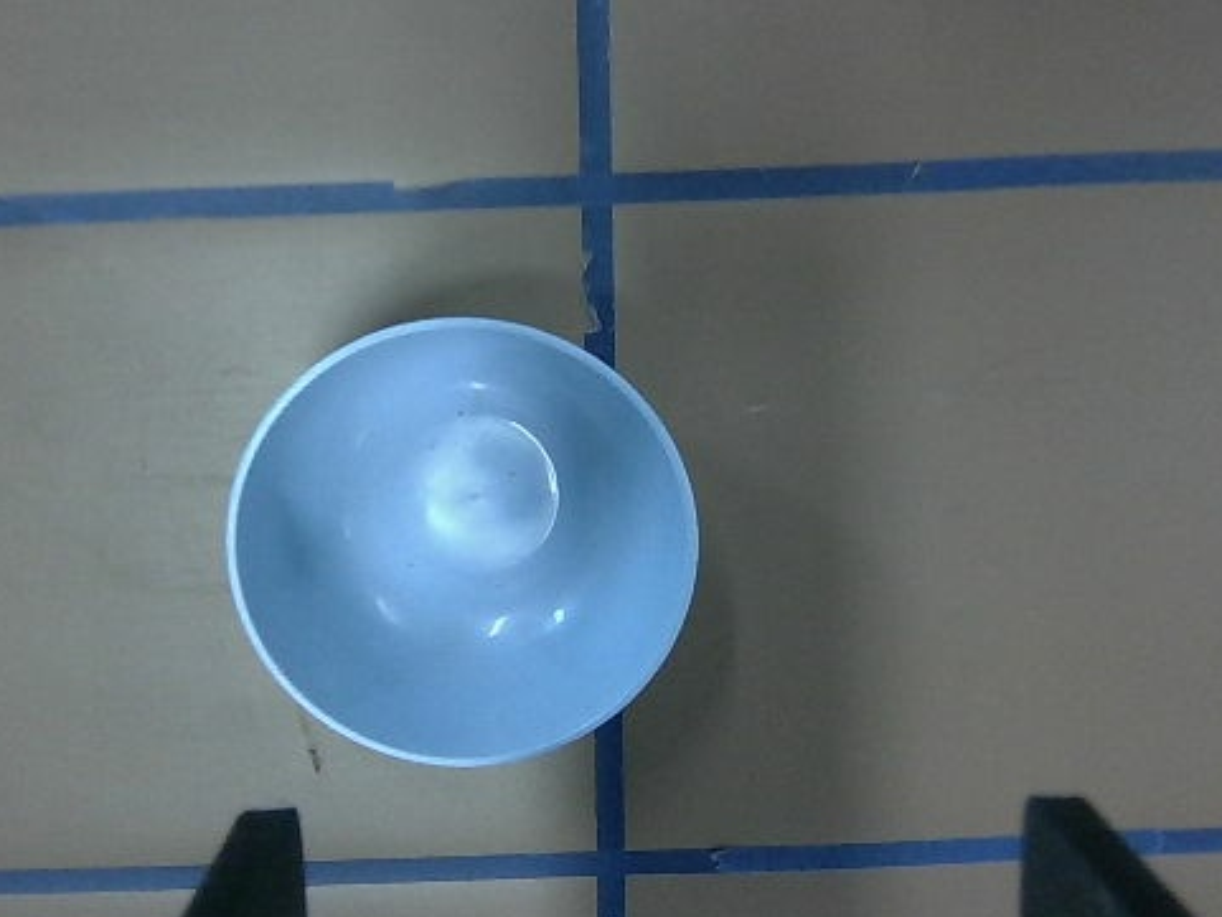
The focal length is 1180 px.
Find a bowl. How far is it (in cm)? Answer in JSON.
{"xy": [463, 514], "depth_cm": 39.7}
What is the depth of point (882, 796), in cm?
42.2
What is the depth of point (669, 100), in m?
0.368
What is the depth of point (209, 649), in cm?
41.0
